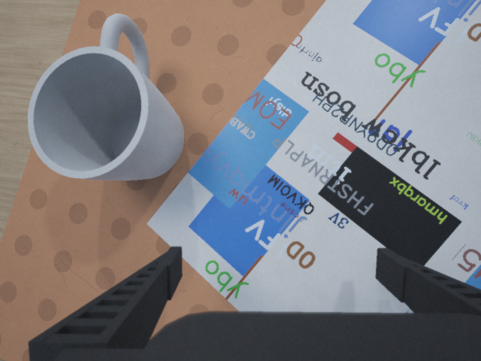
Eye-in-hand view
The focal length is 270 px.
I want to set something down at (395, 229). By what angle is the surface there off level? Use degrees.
0

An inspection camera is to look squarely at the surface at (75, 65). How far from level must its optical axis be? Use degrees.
1

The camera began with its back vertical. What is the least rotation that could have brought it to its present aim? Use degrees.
79

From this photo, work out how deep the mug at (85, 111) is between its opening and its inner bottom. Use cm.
6

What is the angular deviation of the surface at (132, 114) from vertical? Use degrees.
90

